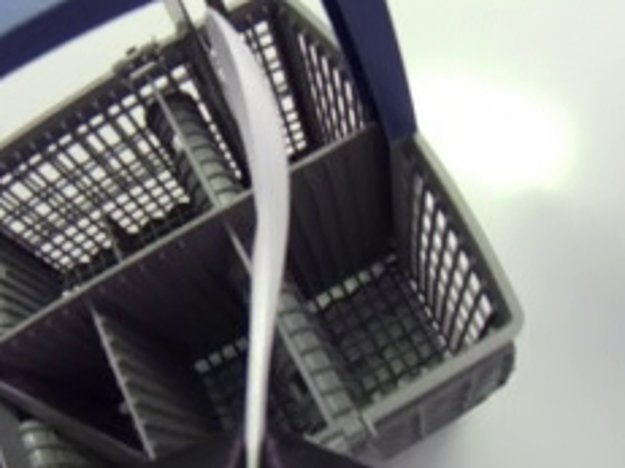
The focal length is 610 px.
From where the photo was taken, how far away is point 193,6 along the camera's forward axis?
0.378 metres

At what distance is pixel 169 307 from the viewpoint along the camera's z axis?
213mm

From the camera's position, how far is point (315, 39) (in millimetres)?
208

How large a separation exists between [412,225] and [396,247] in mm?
41

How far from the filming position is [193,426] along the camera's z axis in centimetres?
21.9

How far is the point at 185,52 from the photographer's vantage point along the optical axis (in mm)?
208

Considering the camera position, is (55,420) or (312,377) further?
(55,420)

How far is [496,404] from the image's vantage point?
0.258 metres

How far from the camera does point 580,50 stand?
32.2 cm

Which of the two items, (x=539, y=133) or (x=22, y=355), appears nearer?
(x=22, y=355)

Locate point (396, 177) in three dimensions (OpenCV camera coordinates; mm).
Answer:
(28, -19, 205)

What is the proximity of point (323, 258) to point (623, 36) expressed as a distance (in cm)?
23.7

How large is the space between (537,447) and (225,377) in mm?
145

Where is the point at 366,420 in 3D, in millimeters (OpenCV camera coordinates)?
(14, 48, 152)

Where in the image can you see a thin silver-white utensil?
(263, 244)

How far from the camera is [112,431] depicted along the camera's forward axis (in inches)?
8.66

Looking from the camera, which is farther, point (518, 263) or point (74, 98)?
point (518, 263)

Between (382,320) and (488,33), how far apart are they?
0.597 ft
